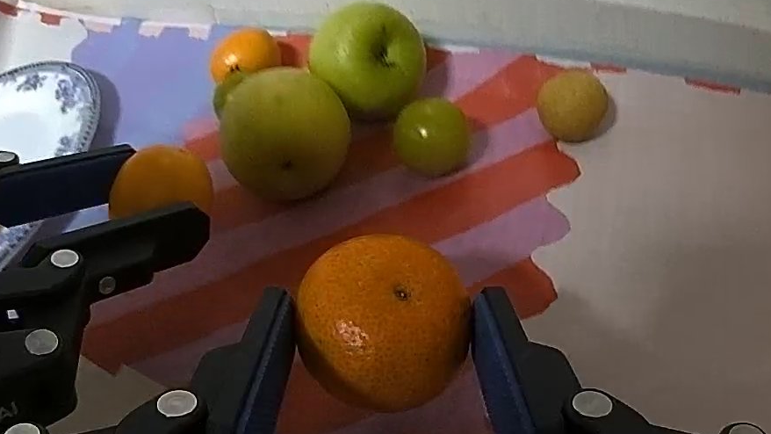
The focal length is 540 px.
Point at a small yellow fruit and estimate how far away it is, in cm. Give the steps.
Location: (572, 100)
Opposite edges: (557, 73), (590, 138)
Apparent span = sqrt((590 - 557)^2 + (138 - 73)^2) = 73 px
True span ≈ 2.8 cm
Distance from the camera = focal length * true span / apparent span = 540 * 2.8 / 73 = 20.7 cm
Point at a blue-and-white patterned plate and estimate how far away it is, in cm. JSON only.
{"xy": [35, 112], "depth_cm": 28.8}
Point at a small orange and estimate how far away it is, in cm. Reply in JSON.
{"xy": [382, 302], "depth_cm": 10.6}
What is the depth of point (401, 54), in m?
0.215
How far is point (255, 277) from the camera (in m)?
0.187
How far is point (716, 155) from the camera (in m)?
0.187
